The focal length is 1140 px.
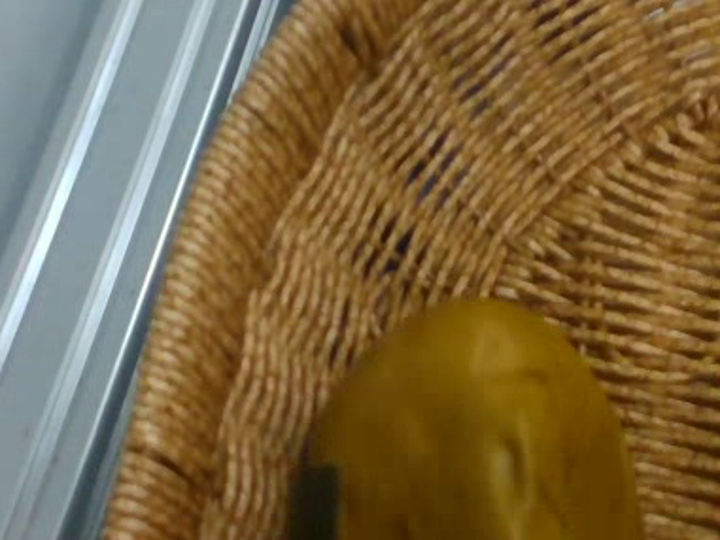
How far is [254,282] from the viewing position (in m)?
0.238

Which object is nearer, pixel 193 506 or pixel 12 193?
pixel 193 506

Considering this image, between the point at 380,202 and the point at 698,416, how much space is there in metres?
0.086

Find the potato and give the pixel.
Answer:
(499,491)

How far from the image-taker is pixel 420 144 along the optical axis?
0.263 m

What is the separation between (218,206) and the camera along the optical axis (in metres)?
0.225

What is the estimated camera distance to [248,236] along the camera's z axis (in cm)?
23.4

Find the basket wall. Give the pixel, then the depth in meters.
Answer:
[395, 170], 0.261 meters

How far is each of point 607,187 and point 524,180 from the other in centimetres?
2.1

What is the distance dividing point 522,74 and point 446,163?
2.7 centimetres

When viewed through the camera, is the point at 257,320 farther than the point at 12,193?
No

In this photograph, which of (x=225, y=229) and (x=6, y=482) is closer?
(x=225, y=229)

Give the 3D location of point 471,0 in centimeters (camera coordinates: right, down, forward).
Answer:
(2.5, -6.0, 25.5)

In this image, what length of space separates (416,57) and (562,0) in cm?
3.8

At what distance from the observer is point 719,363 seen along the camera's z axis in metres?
0.259

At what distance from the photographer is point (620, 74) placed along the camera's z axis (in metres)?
0.274

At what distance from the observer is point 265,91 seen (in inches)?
9.12

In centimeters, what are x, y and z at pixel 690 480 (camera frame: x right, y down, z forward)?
(7.2, 4.6, 24.9)

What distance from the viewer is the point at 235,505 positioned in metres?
0.229
